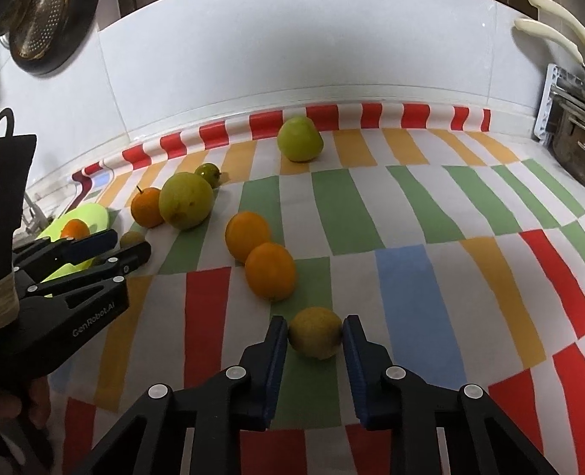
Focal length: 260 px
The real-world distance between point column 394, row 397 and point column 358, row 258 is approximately 118 mm.
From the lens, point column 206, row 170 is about 257 mm away.
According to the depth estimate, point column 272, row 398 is 69 mm from the camera.
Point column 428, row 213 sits 199 mm from the camera.
